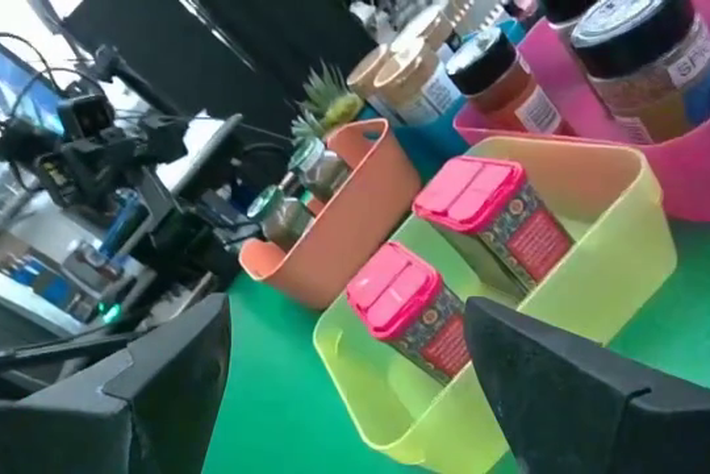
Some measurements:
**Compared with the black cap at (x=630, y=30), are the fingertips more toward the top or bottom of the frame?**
bottom

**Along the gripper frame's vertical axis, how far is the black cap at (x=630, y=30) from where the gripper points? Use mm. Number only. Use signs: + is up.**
77

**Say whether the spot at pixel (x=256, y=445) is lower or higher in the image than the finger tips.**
lower

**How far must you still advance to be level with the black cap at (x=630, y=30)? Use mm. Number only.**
116

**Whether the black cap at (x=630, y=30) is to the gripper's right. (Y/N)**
Y

